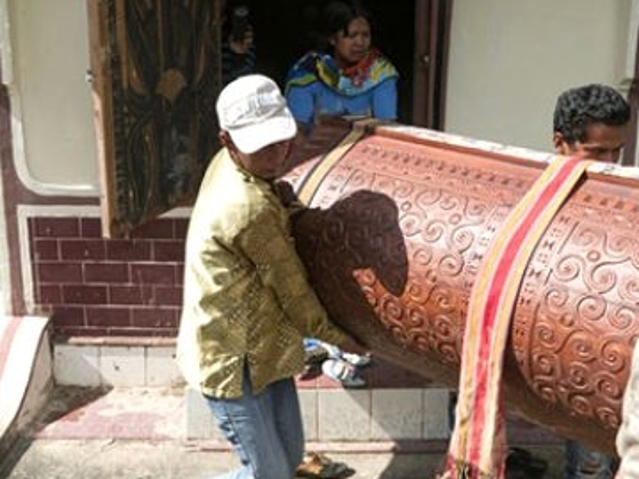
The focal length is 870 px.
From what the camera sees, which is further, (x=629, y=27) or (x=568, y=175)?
(x=629, y=27)

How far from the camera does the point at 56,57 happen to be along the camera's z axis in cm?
365

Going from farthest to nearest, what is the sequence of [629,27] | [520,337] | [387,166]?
[629,27] > [387,166] > [520,337]

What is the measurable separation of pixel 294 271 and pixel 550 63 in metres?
1.96

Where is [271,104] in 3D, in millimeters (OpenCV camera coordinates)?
(-117, -332, 2114)

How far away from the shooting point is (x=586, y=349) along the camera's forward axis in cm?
168

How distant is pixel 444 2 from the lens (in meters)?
3.47

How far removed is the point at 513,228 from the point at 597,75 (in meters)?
2.09

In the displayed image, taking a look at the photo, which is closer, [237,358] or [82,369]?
[237,358]

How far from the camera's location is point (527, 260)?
1.76 m

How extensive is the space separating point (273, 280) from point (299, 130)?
56cm

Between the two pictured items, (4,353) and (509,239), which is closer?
(509,239)

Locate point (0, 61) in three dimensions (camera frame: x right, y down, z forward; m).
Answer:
(-1.31, -0.74, 3.58)

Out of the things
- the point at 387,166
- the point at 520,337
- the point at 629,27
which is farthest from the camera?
the point at 629,27

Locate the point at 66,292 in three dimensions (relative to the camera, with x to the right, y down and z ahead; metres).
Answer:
(-1.11, 0.23, 3.88)

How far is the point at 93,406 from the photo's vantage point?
3823 mm

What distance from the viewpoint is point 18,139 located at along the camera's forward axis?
146 inches

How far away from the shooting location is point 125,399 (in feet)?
12.7

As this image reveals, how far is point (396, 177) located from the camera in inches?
82.4

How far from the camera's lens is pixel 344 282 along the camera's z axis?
2.10 m

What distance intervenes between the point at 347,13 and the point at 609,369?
198 centimetres

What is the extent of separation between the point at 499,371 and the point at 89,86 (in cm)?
247

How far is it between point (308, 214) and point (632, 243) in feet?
2.66
